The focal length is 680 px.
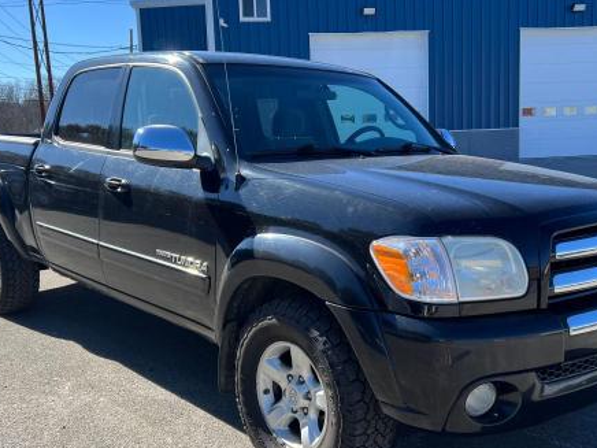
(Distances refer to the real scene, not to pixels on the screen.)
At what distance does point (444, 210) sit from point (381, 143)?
1.39m

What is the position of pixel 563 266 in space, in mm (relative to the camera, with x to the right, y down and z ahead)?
(1003, 161, 2539)

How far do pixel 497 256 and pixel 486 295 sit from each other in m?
0.15

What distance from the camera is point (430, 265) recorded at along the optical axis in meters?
2.36

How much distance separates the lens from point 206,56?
3707 millimetres

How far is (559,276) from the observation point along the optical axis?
98.7 inches

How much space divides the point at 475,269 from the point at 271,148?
133 centimetres

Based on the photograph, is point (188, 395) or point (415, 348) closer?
point (415, 348)

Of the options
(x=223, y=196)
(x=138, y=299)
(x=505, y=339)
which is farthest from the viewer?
(x=138, y=299)

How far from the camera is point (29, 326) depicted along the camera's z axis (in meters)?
5.29

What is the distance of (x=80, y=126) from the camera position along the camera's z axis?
4519 mm

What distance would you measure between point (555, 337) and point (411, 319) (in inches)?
20.9

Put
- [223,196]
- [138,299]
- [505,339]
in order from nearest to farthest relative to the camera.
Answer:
[505,339], [223,196], [138,299]

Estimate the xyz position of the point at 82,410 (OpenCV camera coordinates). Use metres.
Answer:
(-1.16, 1.00, 3.72)

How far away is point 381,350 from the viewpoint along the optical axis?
239 cm

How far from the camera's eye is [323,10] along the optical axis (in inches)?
871

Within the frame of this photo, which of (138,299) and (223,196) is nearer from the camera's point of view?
(223,196)

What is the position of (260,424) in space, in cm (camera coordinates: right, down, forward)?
(-16, 88, 300)

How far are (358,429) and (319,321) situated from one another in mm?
428

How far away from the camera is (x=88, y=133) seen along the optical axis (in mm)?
4384

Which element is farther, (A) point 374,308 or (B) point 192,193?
(B) point 192,193

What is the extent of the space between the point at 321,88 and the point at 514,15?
20519 mm

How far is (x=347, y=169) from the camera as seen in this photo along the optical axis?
3.08m
